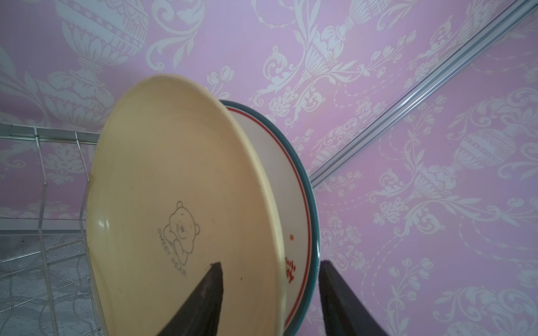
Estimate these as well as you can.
Prompt: Tell me which way, left or right, the TCP should go for the yellow plate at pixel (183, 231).
Response: left

Prompt: How far ahead, along the approach direction, is the yellow plate from the gripper fingers in m? Number only.
Response: 0.045

